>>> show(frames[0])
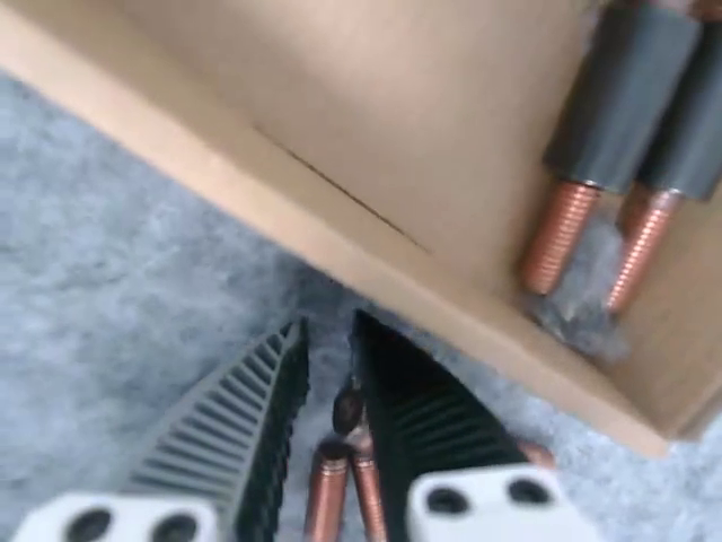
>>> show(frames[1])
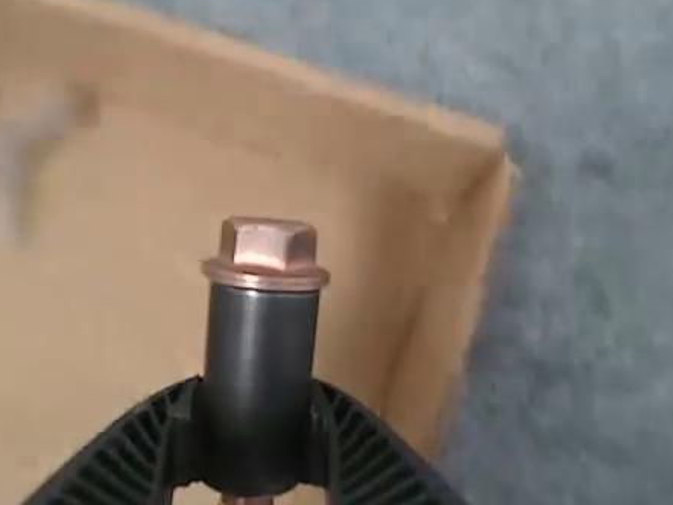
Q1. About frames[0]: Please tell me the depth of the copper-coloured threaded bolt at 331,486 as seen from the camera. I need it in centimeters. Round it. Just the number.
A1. 13

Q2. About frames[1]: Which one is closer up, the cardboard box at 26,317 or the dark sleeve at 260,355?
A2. dark sleeve

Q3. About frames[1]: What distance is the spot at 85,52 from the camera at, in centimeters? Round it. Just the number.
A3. 20

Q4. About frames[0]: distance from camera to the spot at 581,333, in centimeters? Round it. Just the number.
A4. 12

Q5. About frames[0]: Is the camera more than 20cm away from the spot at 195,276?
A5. No.

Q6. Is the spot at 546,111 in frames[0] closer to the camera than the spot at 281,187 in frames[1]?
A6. Yes.

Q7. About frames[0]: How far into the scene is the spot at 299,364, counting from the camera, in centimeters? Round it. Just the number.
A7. 11

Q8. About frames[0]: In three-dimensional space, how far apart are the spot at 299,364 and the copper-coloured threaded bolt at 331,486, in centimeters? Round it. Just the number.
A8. 4

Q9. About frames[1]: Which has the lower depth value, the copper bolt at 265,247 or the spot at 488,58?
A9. copper bolt at 265,247

